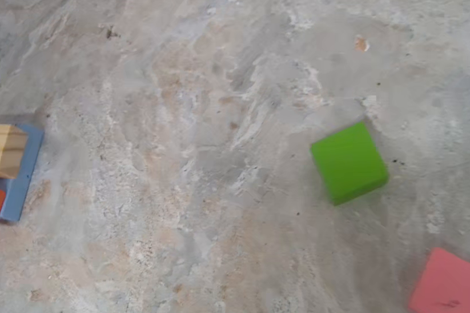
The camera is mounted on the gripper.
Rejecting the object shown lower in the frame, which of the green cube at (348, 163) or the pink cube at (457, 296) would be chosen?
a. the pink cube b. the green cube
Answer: b
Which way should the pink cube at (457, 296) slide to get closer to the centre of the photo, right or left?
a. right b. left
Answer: b
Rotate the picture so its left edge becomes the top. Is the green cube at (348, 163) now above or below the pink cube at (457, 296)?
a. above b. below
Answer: a
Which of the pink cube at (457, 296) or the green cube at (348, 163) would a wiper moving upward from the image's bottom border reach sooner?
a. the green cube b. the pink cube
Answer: b
